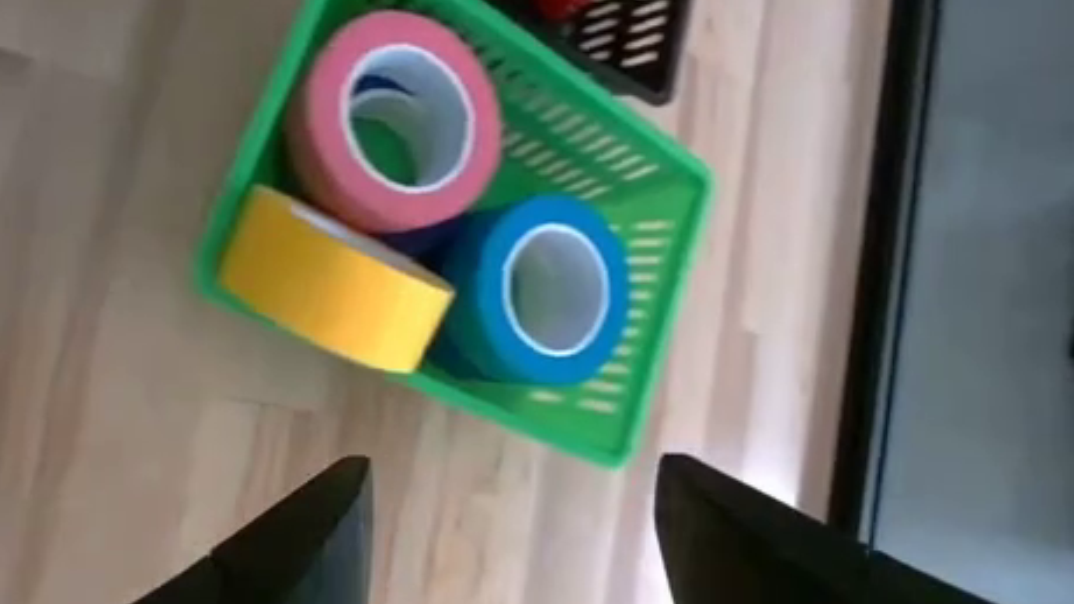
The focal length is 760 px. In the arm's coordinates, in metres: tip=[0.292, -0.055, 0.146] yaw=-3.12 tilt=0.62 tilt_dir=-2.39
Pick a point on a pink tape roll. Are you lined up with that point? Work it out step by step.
Pink tape roll: at (397, 50)
Going straight down, the gripper lands at: (260, 428)
Offset right in the image ≈ 0.024 m
Offset up in the image ≈ 0.109 m
Image right, in the arm's axes = (cos(yaw), sin(yaw)) = (cos(-3.12), sin(-3.12)) = (-1.000, -0.022)
Image up, in the arm's axes = (-sin(yaw), cos(yaw)) = (0.022, -1.000)
Move = offset right × image right + offset up × image up = 0.024 × (-1.000, -0.022) + 0.109 × (0.022, -1.000) = (-0.022, -0.110) m
New position = tip + move = (0.292, -0.055) + (-0.022, -0.110) = (0.270, -0.165) m
Length of the move = √((-0.022)² + (-0.110)²) = 0.112 m
Lined up (within 0.02 m)? 0.112 ≥ 0.02, so no
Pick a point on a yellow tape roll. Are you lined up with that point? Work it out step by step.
Yellow tape roll: at (308, 271)
Going straight down, the gripper lands at: (260, 428)
Offset right in the image ≈ -0.008 m, ignoring height (the point only appears right of the landing spot because of the viewpoint)
Offset up in the image ≈ 0.041 m
Image right, in the arm's axes = (cos(yaw), sin(yaw)) = (cos(-3.12), sin(-3.12)) = (-1.000, -0.022)
Image up, in the arm's axes = (-sin(yaw), cos(yaw)) = (0.022, -1.000)
Move = offset right × image right + offset up × image up = -0.008 × (-1.000, -0.022) + 0.041 × (0.022, -1.000) = (0.009, -0.041) m
New position = tip + move = (0.292, -0.055) + (0.009, -0.041) = (0.301, -0.096) m
Length of the move = √(0.009² + (-0.041)²) = 0.042 m
Lined up (within 0.02 m)? 0.042 ≥ 0.02, so no
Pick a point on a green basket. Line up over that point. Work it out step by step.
Green basket: at (583, 148)
Going straight down, the gripper lands at: (260, 428)
Offset right in the image ≈ 0.103 m
Offset up in the image ≈ 0.098 m
Image right, in the arm's axes = (cos(yaw), sin(yaw)) = (cos(-3.12), sin(-3.12)) = (-1.000, -0.022)
Image up, in the arm's axes = (-sin(yaw), cos(yaw)) = (0.022, -1.000)
Move = offset right × image right + offset up × image up = 0.103 × (-1.000, -0.022) + 0.098 × (0.022, -1.000) = (-0.101, -0.100) m
New position = tip + move = (0.292, -0.055) + (-0.101, -0.100) = (0.191, -0.155) m
Length of the move = √((-0.101)² + (-0.100)²) = 0.142 m
Lined up already (within 0.02 m)? 0.142 ≥ 0.02, so no
